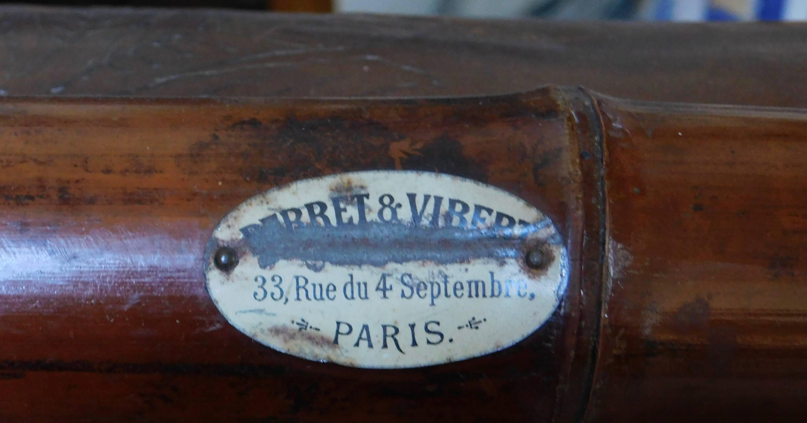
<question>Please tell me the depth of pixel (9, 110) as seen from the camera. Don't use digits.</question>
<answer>one hundred seventeen millimetres</answer>
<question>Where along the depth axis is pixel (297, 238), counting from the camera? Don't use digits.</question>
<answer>one hundred nine millimetres</answer>
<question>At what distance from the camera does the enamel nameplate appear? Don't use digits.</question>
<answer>one hundred nine millimetres</answer>
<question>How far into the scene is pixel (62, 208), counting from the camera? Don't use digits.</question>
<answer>one hundred ten millimetres</answer>
